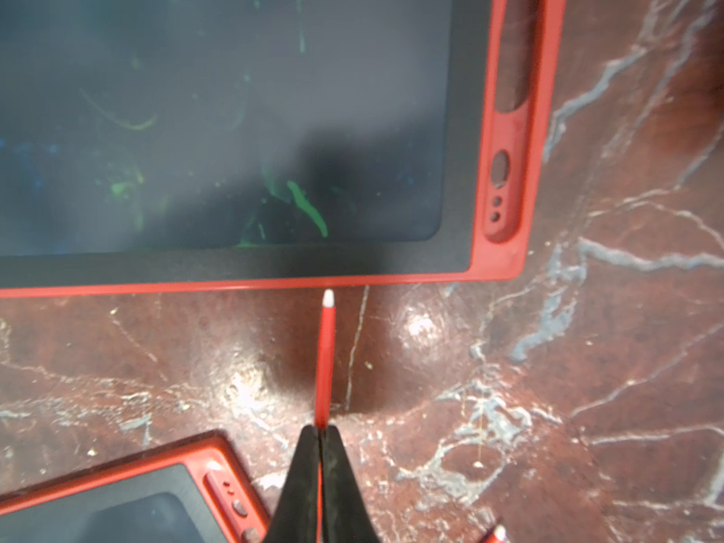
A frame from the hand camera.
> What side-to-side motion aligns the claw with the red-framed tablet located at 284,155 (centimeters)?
Left by 1.0 cm
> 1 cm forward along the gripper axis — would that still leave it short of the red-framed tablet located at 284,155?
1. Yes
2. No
1
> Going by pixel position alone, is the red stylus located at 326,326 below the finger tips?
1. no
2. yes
1
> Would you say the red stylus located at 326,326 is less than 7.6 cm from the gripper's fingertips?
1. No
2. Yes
2
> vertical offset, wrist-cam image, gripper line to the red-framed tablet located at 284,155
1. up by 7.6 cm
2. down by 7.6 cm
1
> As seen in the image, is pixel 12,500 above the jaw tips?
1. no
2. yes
1
